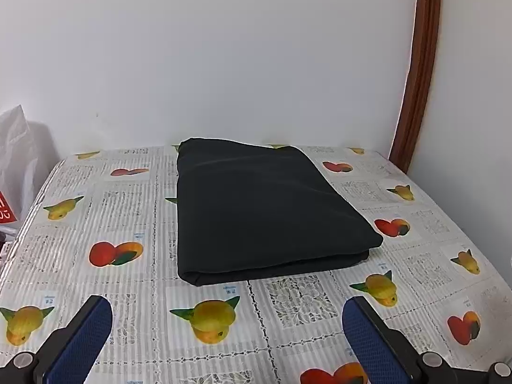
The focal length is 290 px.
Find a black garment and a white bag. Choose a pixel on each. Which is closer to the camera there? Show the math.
Black garment: at (256, 211), depth ~ 40.5 cm
White bag: at (0, 159), depth ~ 49.5 cm
Compare the depths: 40.5 < 49.5
Closer: black garment
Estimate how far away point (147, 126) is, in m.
0.667
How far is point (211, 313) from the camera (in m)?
0.326
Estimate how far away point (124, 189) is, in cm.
53.7
